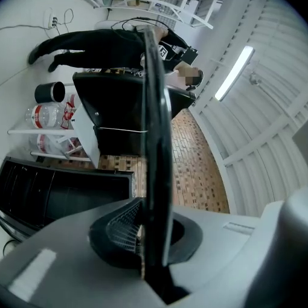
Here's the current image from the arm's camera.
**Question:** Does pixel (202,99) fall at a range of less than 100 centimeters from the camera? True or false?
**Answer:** False.

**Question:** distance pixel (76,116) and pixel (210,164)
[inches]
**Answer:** 65.5

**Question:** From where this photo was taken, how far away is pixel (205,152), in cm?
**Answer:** 145.8

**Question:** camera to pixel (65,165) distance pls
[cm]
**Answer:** 59.5

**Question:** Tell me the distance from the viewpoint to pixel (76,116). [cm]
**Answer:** 29.9

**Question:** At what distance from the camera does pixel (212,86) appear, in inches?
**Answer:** 75.7

